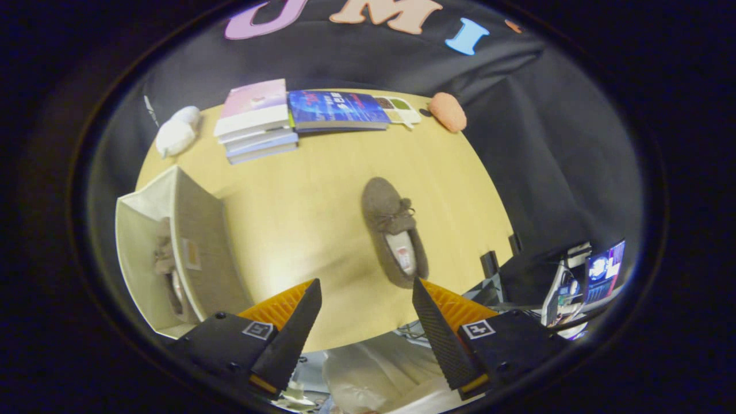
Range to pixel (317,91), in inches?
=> 16.0in
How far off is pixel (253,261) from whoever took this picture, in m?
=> 0.270m
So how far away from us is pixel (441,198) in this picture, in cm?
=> 43.9cm
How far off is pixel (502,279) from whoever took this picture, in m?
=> 1.132m
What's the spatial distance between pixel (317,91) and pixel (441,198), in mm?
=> 482mm
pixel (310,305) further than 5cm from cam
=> yes
